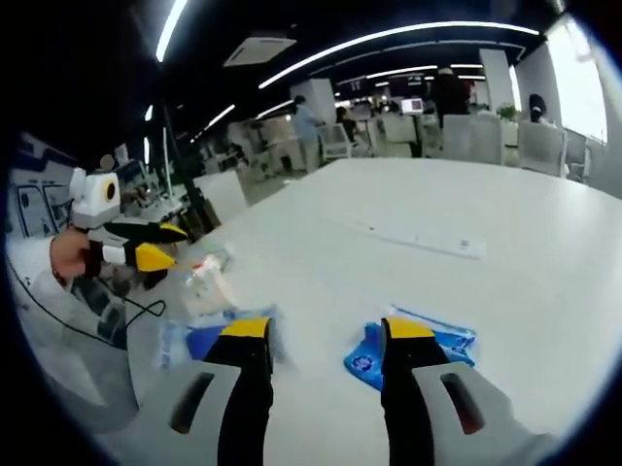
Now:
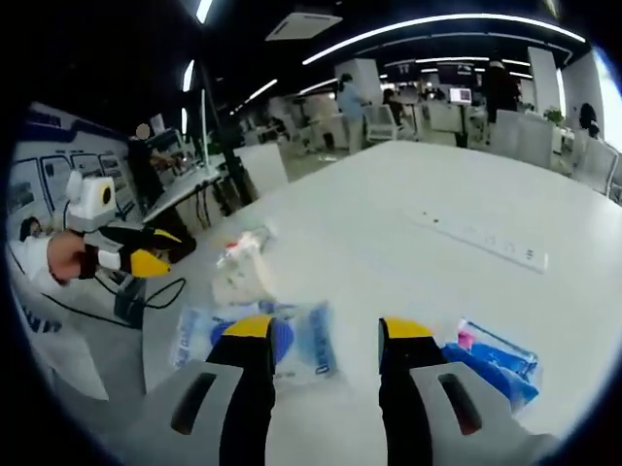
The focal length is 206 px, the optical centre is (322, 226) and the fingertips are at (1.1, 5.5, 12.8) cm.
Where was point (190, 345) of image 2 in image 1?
[171, 351]
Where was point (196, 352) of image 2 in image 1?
[176, 357]
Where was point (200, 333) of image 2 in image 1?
[178, 341]
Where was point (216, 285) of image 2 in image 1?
[187, 300]
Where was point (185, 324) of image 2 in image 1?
[164, 334]
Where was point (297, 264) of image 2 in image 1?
[254, 279]
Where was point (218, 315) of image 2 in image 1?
[191, 324]
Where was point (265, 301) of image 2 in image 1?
[228, 310]
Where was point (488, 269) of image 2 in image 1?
[424, 263]
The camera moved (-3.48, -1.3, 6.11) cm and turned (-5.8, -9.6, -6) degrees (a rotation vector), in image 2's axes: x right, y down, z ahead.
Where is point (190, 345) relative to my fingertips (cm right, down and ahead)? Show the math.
In image 1: (171, 351)
Lens distortion: too large to triangulate
Depth ≈ 19.3 cm
Right of the camera ≈ -17.1 cm
Down from the camera ≈ 15.5 cm
Offset = (right, down, depth) - fingertips = (-17.1, 15.5, 19.3) - (1.1, 5.5, 12.8) = (-18.2, 10.0, 6.5) cm
Would the fingertips close on that exact spot? no
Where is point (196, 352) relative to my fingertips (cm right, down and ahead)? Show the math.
In image 1: (176, 357)
Lens distortion: too large to triangulate
Depth ≈ 18.6 cm
Right of the camera ≈ -15.8 cm
Down from the camera ≈ 16.0 cm
Offset = (right, down, depth) - fingertips = (-15.8, 16.0, 18.6) - (1.1, 5.5, 12.8) = (-16.9, 10.5, 5.8) cm
Would the fingertips close on that exact spot? no
